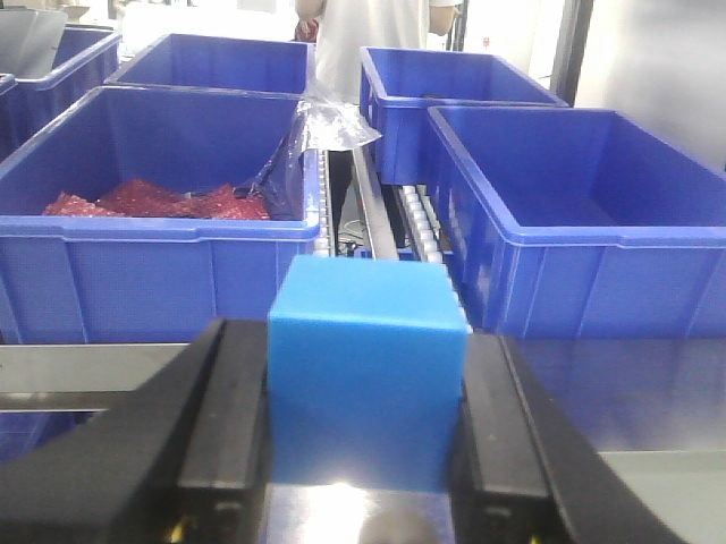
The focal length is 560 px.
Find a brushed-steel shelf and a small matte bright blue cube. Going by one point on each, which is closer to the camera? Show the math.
Brushed-steel shelf: pixel (79, 368), depth ≈ 61.8 cm
Small matte bright blue cube: pixel (364, 373), depth ≈ 9.4 cm
Compare the depths: 9.4 < 61.8
Closer to the camera: small matte bright blue cube
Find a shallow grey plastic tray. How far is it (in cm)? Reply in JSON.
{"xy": [36, 43], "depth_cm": 120.2}
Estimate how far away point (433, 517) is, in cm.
41.0
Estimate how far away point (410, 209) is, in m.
1.03
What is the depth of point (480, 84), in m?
1.42
